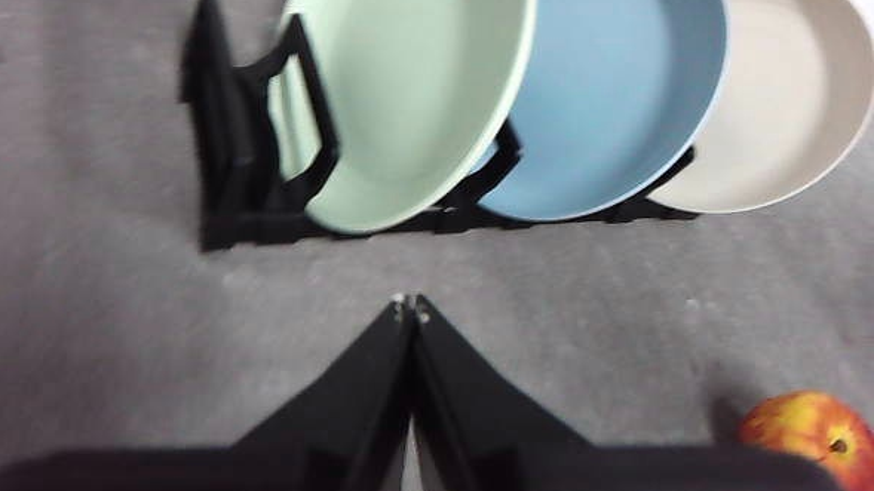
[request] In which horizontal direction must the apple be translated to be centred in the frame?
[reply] Left.
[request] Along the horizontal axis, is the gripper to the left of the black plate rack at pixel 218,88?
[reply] No.
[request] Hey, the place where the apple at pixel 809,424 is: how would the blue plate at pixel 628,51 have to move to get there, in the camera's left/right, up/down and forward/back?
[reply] Right: 3.7 inches; down: 8.7 inches; back: 1.3 inches.
